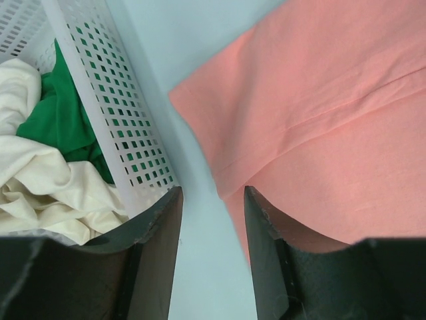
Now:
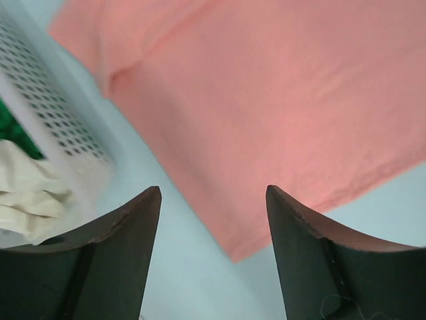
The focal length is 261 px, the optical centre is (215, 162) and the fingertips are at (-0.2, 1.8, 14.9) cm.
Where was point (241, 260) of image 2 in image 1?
out of view
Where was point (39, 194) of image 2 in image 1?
[104, 214]
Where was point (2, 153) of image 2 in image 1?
[80, 174]
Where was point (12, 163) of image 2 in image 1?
[86, 185]
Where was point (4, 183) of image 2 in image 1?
[76, 202]
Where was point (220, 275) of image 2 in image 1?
out of view
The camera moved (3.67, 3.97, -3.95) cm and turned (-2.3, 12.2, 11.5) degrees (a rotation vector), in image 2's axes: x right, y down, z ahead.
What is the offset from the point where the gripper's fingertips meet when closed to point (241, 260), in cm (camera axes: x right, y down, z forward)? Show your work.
Same point in image 1: out of view, so can't triangulate
Depth ≈ 33.2 cm
Right of the camera ≈ 3.4 cm
Down from the camera ≈ 12.6 cm
Offset = (right, down, depth) − fingertips = (3.4, 12.6, 33.2) − (-0.2, 1.8, 14.9) = (3.6, 10.8, 18.3) cm
Is that point where the fingertips would close? no
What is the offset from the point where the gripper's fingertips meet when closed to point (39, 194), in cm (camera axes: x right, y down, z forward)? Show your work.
Same point in image 1: (104, 214)
Lens distortion: small
With the camera's turn undone = (104, 214) rotated by (2.3, -12.2, -11.5) degrees = (46, 238)
Shift in y = 238 − 194 = 44 px
Pixels from centre = 238 − 162 = 76 px
Depth = (focal length × move down − pixels from centre × move ahead) / shift = (261 × 3.97 − 76 × (-3.95)) / 44 = (1036.17 − (-300.2)) / 44 = 1336.37 / 44 = 30.4 cm
Right of the camera ≈ -20.7 cm
Down from the camera ≈ 3.8 cm
Offset = (right, down, depth) − fingertips = (-20.7, 3.8, 30.4) − (-0.2, 1.8, 14.9) = (-20.5, 2.0, 15.5) cm
Is that point where the fingertips would close? no
